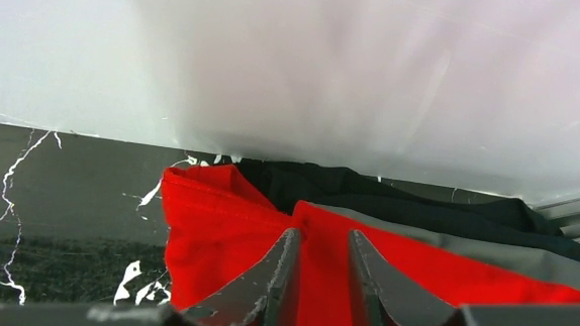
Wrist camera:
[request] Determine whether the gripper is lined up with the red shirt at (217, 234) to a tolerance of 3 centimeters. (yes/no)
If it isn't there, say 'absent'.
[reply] no
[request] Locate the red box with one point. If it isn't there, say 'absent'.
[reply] absent
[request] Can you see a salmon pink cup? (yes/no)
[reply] no
